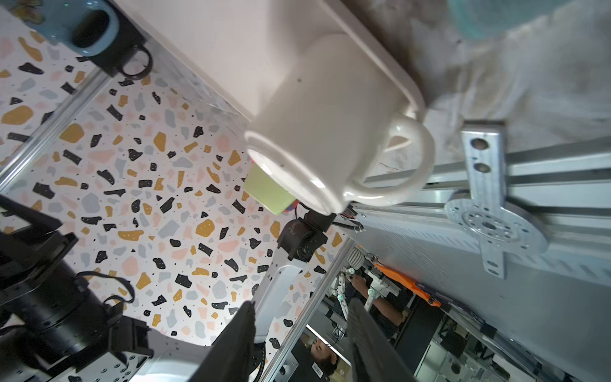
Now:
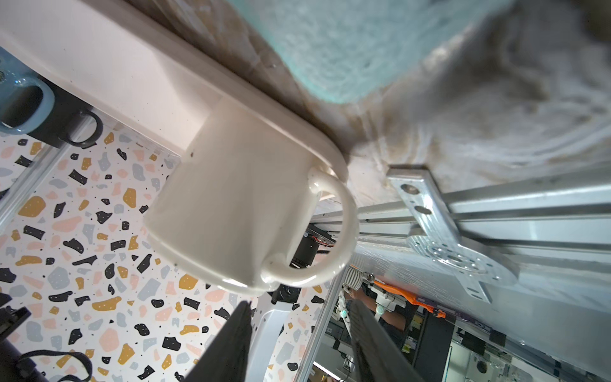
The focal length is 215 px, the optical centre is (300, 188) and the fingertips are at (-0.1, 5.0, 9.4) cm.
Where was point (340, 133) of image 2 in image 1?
[429, 84]
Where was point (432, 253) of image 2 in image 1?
[466, 221]
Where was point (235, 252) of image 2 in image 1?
[331, 164]
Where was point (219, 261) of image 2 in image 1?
[319, 168]
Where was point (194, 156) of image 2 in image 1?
[301, 82]
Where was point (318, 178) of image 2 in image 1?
[401, 122]
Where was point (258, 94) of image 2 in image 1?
[370, 34]
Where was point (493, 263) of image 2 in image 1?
[529, 229]
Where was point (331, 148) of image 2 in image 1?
[419, 95]
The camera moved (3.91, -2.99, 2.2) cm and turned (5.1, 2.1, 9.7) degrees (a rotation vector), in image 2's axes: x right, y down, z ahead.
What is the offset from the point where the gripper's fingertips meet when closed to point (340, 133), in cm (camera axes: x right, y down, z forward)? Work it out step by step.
In image 1: (429, 84)
Lens distortion: small
Corrected for the turn = (429, 84) rotated by (-5.1, -2.1, -9.7) degrees = (397, 90)
Parallax in x = 397 − 340 = 57 px
Pixels from centre = 397 − 300 = 97 px
Depth = (focal length × move right − pixels from centre × move ahead) ÷ parallax = (215 × 3.91 − 97 × 2.2) ÷ 57 = (840.65 − 213.4) ÷ 57 = 627.25 ÷ 57 = 11.0 cm
Right of the camera ≈ 2.0 cm
Down from the camera ≈ -2.6 cm
Offset = (right, down, depth) − fingertips = (2.0, -2.6, 11.0) − (-0.1, 5.0, 9.4) = (2.1, -7.6, 1.6) cm
Between the fingers? no
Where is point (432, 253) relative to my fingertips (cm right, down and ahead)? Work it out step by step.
In image 1: (466, 221)
Lens distortion: small
Corrected for the turn = (466, 221) rotated by (-5.1, -2.1, -9.7) degrees = (460, 212)
Parallax in y = 212 − 253 = -41 px
Pixels from centre = 212 − 188 = 24 px
Depth = (focal length × move down − pixels from centre × move ahead) ÷ parallax = (215 × (-2.99) − 24 × 2.2) ÷ (-41) = (-642.85 − 52.8) ÷ (-41) = -695.65 ÷ (-41) = 17.0 cm
Right of the camera ≈ 10.5 cm
Down from the camera ≈ 4.8 cm
Offset = (right, down, depth) − fingertips = (10.5, 4.8, 17.0) − (-0.1, 5.0, 9.4) = (10.6, -0.2, 7.6) cm
Between the fingers? no
